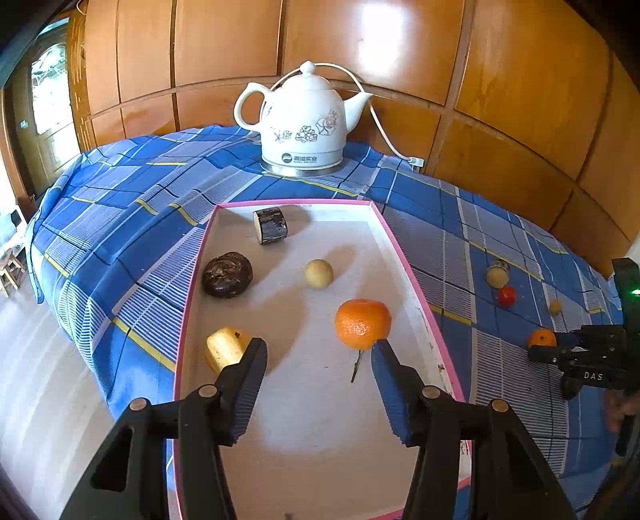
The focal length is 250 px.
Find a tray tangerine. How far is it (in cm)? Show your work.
Location: (363, 323)
Endpoints: (343, 343), (390, 328)
Apparent size = sqrt((390 - 343)^2 + (343 - 328)^2) = 49 px
Real size ≈ 3.5 cm
Distance from the camera = focal length * real size / apparent size = 250 * 3.5 / 49 = 17.9 cm
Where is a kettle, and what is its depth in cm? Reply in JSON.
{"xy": [302, 121], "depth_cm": 31.1}
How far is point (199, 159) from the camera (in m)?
0.37
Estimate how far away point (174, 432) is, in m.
0.06
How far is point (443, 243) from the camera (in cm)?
30.0
